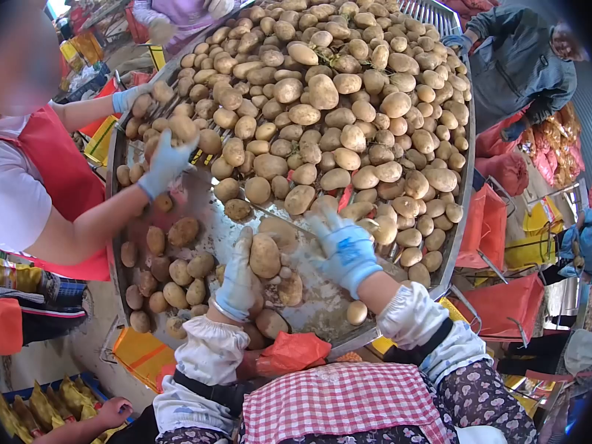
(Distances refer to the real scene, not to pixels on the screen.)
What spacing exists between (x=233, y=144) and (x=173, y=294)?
0.338 meters

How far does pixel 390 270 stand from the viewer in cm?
47.5

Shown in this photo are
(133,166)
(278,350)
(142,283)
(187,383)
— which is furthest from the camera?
(133,166)

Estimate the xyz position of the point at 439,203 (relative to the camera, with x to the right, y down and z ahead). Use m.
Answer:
(0.349, -0.047, 0.472)

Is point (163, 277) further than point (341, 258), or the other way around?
point (163, 277)

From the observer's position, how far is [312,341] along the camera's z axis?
0.353 metres

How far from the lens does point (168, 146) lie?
36.7cm

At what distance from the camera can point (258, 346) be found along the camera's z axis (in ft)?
1.339

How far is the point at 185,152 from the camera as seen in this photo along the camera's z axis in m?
0.402

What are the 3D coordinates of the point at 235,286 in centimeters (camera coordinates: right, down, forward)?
(-8.7, 9.3, 31.2)

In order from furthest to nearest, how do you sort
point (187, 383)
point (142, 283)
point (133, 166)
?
point (133, 166) > point (142, 283) > point (187, 383)

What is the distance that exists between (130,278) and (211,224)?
26.0 centimetres

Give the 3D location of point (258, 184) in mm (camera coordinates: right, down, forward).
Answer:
(-75, -75, 453)

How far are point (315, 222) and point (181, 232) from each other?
278 millimetres

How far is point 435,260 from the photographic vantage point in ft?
1.474

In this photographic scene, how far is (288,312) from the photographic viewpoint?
46.0 cm

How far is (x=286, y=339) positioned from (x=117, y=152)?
64.2 centimetres

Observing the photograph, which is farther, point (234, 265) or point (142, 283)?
point (142, 283)

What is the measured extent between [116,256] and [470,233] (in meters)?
1.102

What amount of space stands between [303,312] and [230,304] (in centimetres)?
20.0

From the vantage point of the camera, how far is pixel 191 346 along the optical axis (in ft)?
0.890

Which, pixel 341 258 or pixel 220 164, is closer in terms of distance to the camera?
pixel 341 258

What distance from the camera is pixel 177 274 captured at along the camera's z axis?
0.419 m
